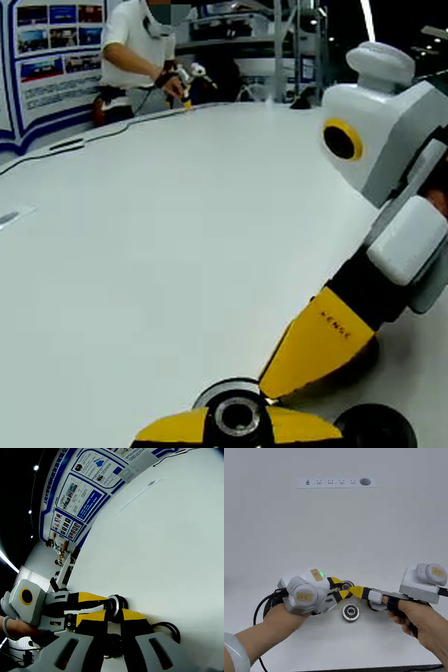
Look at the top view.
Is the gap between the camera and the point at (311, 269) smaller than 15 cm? no
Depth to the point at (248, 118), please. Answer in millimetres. 997 mm
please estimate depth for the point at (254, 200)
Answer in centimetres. 36.6 cm
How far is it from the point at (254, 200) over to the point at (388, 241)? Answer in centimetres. 25.6 cm
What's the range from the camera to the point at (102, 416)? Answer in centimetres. 13.0 cm
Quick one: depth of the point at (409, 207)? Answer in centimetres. 11.5 cm
